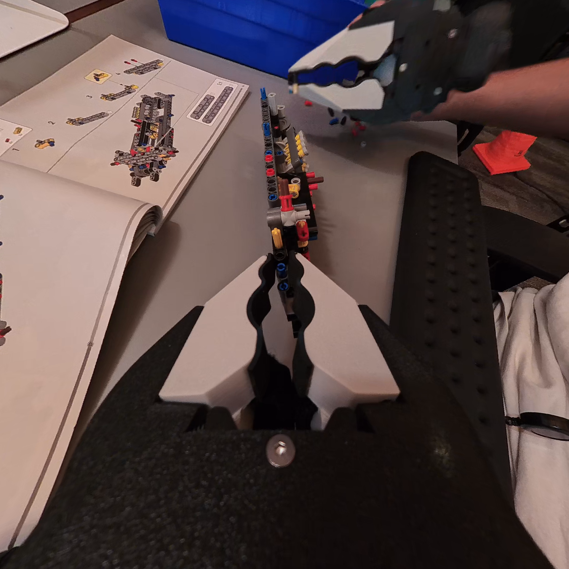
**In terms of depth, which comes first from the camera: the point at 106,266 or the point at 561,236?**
The point at 106,266.

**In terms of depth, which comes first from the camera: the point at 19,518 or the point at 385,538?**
The point at 385,538.

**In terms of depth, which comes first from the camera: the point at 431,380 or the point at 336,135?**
The point at 431,380.

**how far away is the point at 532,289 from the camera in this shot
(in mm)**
305mm.

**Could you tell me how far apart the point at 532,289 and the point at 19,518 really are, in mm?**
504mm.

